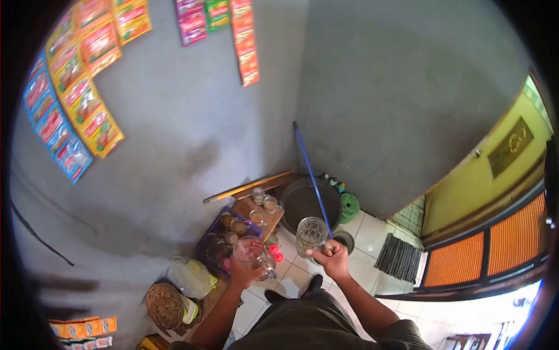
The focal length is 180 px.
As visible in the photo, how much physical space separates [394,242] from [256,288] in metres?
1.43

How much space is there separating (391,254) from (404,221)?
43.5 centimetres

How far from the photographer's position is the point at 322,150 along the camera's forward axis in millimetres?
1392

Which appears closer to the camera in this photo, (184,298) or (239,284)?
(239,284)

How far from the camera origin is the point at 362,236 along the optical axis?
155.4cm

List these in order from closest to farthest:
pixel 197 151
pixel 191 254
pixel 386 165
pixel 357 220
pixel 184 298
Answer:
pixel 197 151 → pixel 184 298 → pixel 191 254 → pixel 386 165 → pixel 357 220

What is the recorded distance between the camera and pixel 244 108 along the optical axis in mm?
710

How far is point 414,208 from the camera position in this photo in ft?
5.91

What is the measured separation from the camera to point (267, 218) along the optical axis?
1067 mm

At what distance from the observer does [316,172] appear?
159.0 cm

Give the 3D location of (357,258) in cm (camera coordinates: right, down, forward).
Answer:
(68.7, 72.8, 145.8)

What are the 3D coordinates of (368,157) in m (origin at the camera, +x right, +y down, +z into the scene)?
(0.611, -0.166, 1.191)

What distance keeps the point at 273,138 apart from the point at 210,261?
865mm

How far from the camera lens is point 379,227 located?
1.59m

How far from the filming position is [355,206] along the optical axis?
5.050 feet

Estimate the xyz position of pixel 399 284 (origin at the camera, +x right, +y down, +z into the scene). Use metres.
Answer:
(1.158, 1.043, 1.301)

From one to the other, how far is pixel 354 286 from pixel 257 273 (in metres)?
0.24

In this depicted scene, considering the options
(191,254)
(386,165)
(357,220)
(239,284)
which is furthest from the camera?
(357,220)

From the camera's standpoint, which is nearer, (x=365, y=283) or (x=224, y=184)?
(x=224, y=184)

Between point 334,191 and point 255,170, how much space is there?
68.1cm

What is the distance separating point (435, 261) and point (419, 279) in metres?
0.26

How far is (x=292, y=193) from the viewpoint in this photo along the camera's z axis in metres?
1.55

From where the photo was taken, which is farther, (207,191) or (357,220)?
(357,220)
